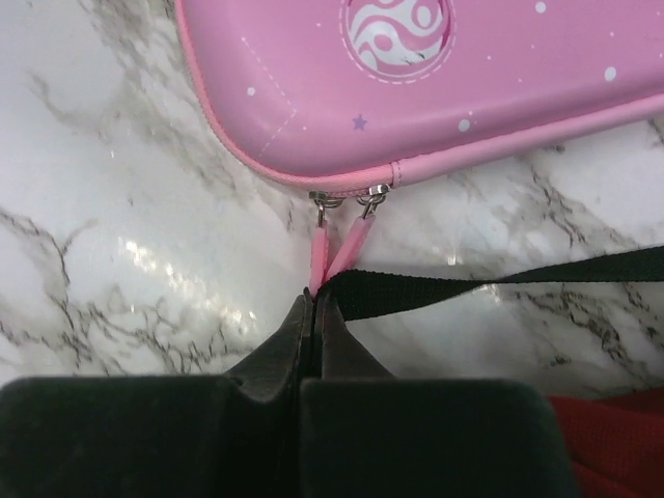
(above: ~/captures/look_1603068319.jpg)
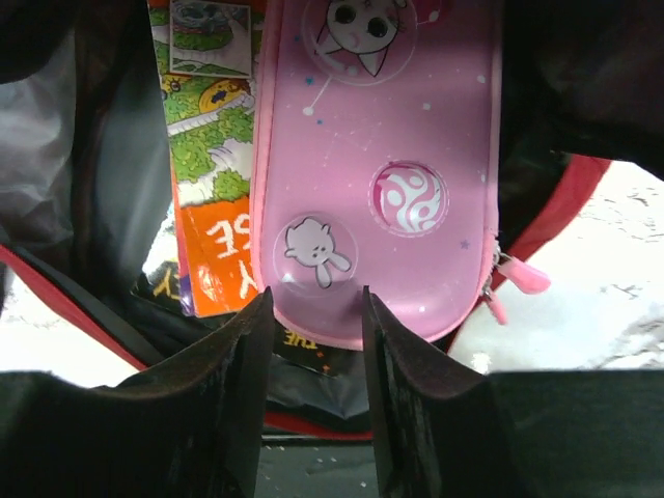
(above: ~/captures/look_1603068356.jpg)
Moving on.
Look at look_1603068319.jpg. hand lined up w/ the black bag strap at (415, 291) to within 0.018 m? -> no
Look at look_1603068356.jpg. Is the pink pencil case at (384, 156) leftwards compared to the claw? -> no
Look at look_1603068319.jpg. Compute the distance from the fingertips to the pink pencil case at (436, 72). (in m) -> About 0.086 m.
